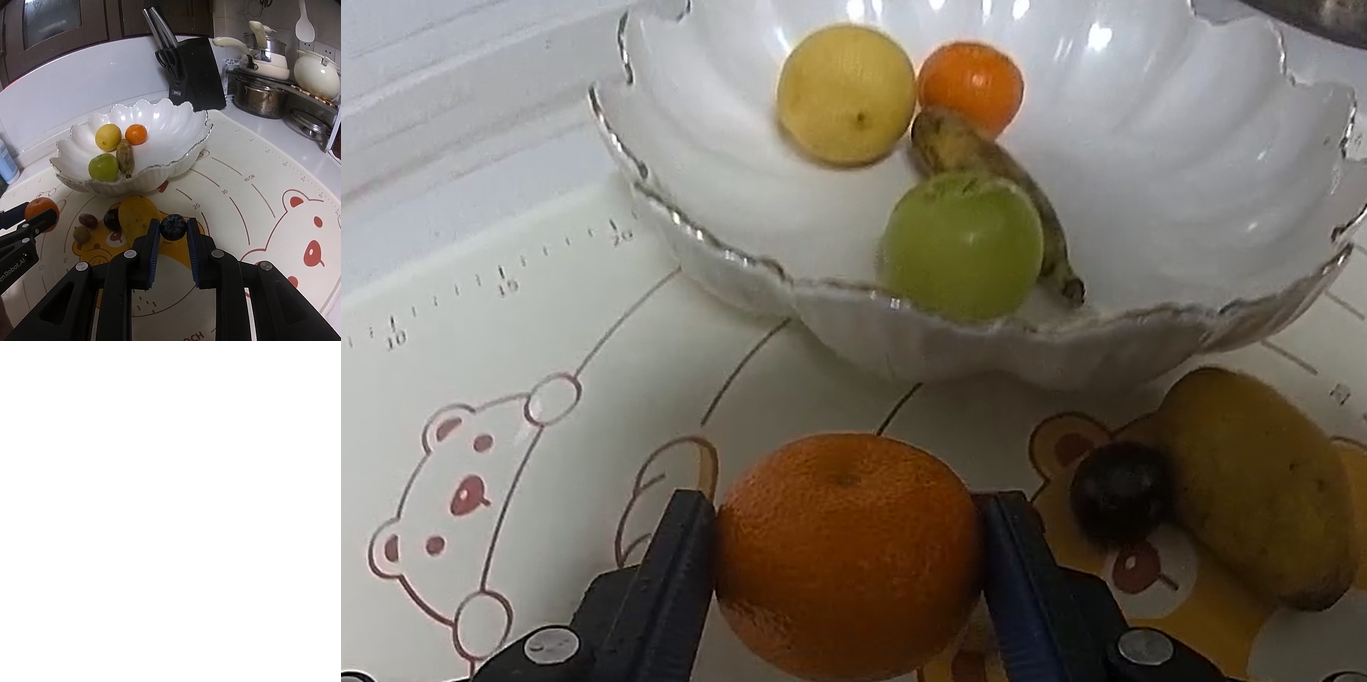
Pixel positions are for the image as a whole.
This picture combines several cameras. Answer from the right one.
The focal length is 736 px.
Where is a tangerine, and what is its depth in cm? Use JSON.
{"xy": [972, 90], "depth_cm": 28.7}
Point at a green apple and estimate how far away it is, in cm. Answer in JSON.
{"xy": [961, 246], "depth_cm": 20.3}
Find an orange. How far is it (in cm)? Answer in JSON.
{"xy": [851, 555], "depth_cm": 10.3}
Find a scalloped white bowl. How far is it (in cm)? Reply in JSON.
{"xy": [1214, 180], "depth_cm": 27.9}
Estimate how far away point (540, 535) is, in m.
0.19
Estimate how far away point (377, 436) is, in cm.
21.0
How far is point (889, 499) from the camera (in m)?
0.11
